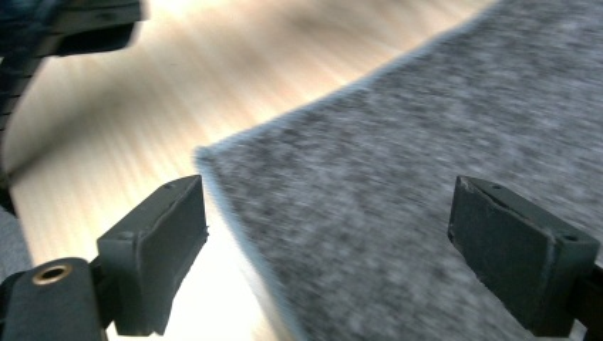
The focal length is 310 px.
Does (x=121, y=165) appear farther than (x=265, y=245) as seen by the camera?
Yes

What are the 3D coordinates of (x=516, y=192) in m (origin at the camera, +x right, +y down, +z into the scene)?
(0.103, 0.011, 0.146)

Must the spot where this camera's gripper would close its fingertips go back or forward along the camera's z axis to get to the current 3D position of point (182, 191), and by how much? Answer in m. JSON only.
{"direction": "back", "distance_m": 0.031}

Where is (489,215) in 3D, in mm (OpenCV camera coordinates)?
(47, 11, 77)

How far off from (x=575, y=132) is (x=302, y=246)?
0.489 ft

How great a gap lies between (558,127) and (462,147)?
0.050 meters

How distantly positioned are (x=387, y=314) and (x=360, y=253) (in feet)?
0.089

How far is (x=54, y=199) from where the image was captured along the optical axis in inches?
6.78

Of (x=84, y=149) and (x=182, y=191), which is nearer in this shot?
(x=182, y=191)

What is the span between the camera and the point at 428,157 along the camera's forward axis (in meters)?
0.159

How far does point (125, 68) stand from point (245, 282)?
16.8 cm

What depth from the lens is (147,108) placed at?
19.3 centimetres

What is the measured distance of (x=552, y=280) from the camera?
61 mm

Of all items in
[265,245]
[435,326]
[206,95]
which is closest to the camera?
[435,326]

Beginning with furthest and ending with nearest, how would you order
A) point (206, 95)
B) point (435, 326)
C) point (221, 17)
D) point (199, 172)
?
point (221, 17) > point (206, 95) > point (199, 172) > point (435, 326)

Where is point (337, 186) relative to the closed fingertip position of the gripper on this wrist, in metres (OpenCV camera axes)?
(0.010, 0.002, 0.045)

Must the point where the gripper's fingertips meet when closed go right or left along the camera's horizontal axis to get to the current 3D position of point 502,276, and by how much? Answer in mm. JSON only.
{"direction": "right", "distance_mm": 39}

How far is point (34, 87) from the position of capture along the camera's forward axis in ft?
0.698

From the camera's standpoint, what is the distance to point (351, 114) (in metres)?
0.174

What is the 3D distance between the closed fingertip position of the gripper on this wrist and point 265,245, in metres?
0.053

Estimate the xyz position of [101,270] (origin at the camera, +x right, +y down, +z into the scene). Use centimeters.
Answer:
(-4.0, 2.0, 6.2)

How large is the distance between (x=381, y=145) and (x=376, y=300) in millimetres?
77

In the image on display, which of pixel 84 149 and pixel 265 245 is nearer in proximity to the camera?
pixel 265 245

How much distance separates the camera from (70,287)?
0.054 meters

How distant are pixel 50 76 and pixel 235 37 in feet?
0.438

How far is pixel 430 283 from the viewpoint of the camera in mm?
132

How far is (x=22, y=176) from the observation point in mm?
181
